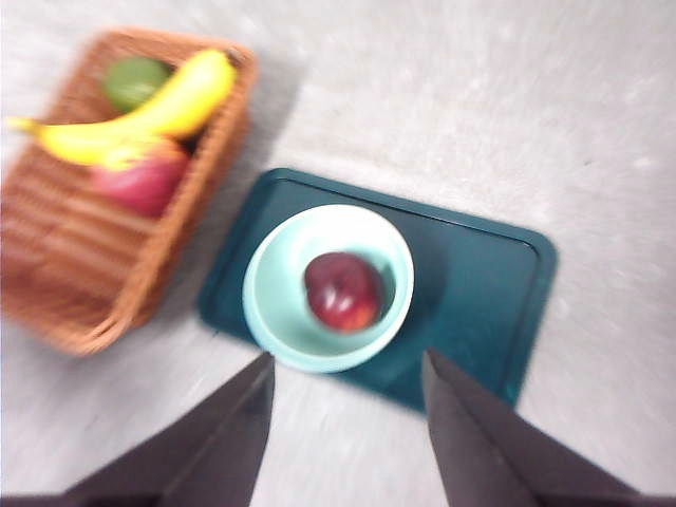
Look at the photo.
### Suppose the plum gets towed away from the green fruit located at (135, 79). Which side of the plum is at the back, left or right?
left

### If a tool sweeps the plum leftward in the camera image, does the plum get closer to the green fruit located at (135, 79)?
yes

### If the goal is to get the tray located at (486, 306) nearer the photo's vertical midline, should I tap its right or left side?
right

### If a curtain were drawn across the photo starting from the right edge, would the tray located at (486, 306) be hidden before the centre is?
yes

